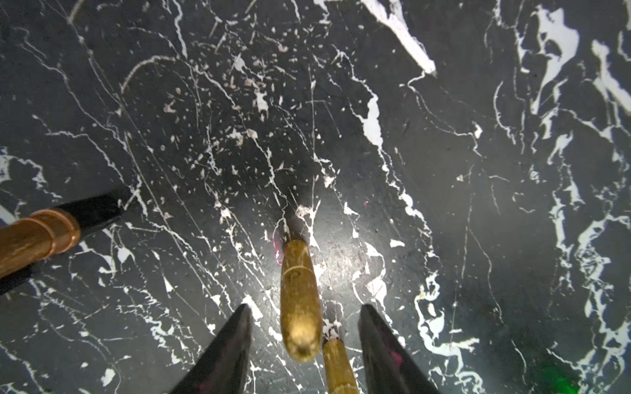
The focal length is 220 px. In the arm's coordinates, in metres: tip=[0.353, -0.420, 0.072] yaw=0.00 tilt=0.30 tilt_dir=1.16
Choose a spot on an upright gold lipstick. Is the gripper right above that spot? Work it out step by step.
Upright gold lipstick: at (296, 279)
Spot straight below the gripper: (308, 316)
Error right in the picture: about -0.005 m
Error up in the picture: about 0.009 m
Picture right, in the arm's axes = (cos(yaw), sin(yaw)) = (cos(0.00), sin(0.00)) = (1.000, 0.000)
Picture up, in the arm's axes = (-sin(yaw), cos(yaw)) = (0.000, 1.000)
Move = error right * picture right + error up * picture up = -0.005 * (1.000, 0.000) + 0.009 * (0.000, 1.000) = (-0.005, 0.009) m
Goal = tip + move = (0.353, -0.420) + (-0.005, 0.009) = (0.348, -0.411) m
Distance to move = sqrt((-0.005)^2 + 0.009^2) = 0.010 m
Lined up (within 0.02 m)? 0.010 < 0.02, so yes
